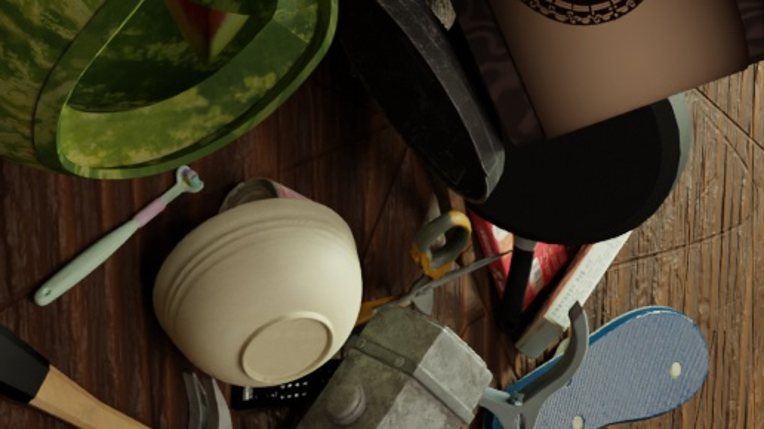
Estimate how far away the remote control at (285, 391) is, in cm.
108.0
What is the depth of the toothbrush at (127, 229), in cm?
92.5
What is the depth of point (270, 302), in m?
0.909
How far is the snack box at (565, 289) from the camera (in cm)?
129.2
